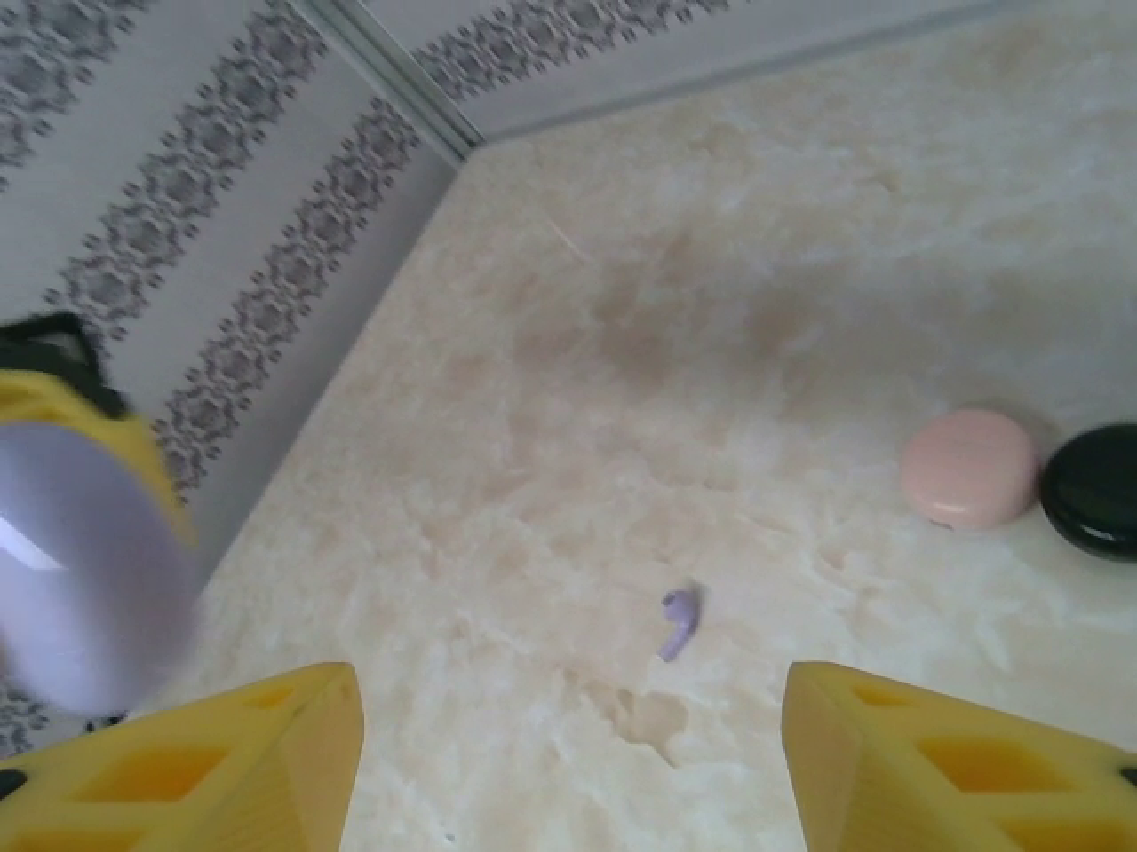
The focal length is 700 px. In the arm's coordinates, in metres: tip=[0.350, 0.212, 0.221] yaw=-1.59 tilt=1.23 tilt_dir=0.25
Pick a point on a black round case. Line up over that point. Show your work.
Black round case: at (1093, 489)
Where the gripper would land: below the image
Gap right in the image ≈ 0.080 m
Gap up in the image ≈ 0.101 m
Image right, in the arm's axes = (cos(yaw), sin(yaw)) = (cos(-1.59), sin(-1.59)) = (-0.019, -1.000)
Image up, in the arm's axes = (-sin(yaw), cos(yaw)) = (1.000, -0.019)
Move = gap right × image right + gap up × image up = 0.080 × (-0.019, -1.000) + 0.101 × (1.000, -0.019) = (0.099, -0.082) m
New position = tip + move = (0.350, 0.212) + (0.099, -0.082) = (0.449, 0.130) m
Distance to move = √(0.099² + (-0.082)²) = 0.129 m
Lined up already (within 0.02 m)? 0.129 ≥ 0.02, so no
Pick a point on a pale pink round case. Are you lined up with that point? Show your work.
Pale pink round case: at (967, 467)
Where the gripper would land: below the image
Gap right in the image ≈ 0.049 m
Gap up in the image ≈ 0.124 m
Image right, in the arm's axes = (cos(yaw), sin(yaw)) = (cos(-1.59), sin(-1.59)) = (-0.019, -1.000)
Image up, in the arm's axes = (-sin(yaw), cos(yaw)) = (1.000, -0.019)
Move = gap right × image right + gap up × image up = 0.049 × (-0.019, -1.000) + 0.124 × (1.000, -0.019) = (0.123, -0.051) m
New position = tip + move = (0.350, 0.212) + (0.123, -0.051) = (0.473, 0.161) m
Distance to move = √(0.123² + (-0.051)²) = 0.133 m
Lined up (within 0.02 m)? 0.133 ≥ 0.02, so no
